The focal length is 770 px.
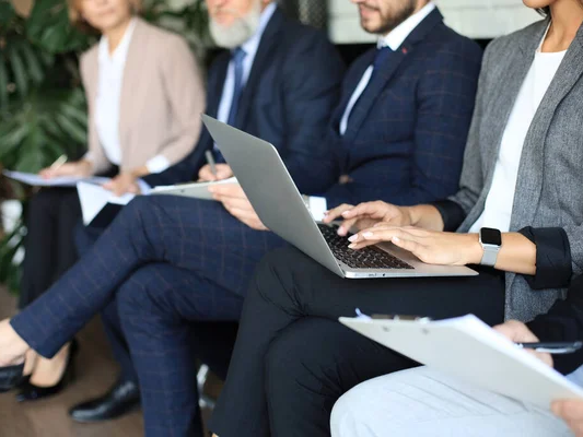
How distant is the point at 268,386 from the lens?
1333 mm

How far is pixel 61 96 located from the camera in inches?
121

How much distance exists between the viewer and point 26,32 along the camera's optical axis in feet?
9.58

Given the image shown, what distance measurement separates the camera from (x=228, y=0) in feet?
7.76

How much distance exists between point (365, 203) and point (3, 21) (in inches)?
76.1

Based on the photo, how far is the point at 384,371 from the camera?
1.35 m

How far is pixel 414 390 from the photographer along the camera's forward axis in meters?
1.19

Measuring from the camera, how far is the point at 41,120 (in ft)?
9.81

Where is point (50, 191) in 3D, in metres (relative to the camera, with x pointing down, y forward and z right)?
(-0.09, 2.54, -0.79)

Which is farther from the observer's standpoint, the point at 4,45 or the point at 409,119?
the point at 4,45

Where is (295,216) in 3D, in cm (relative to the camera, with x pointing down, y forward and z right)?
(0, 129, 1)

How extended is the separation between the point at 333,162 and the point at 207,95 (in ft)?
1.99

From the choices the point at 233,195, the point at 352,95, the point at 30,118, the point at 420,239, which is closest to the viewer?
the point at 420,239

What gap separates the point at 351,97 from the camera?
206 centimetres

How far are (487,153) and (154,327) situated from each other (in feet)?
2.79

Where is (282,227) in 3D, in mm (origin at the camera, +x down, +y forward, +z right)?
(17, 1440, -16)

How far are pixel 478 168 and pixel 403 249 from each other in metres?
0.35

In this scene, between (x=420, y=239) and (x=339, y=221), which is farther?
(x=339, y=221)

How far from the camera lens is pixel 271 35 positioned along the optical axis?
90.3 inches

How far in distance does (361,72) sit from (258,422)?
104 cm

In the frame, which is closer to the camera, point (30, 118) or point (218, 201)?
point (218, 201)

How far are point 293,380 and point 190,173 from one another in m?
1.31

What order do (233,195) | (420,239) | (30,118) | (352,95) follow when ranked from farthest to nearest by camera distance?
(30,118) → (352,95) → (233,195) → (420,239)
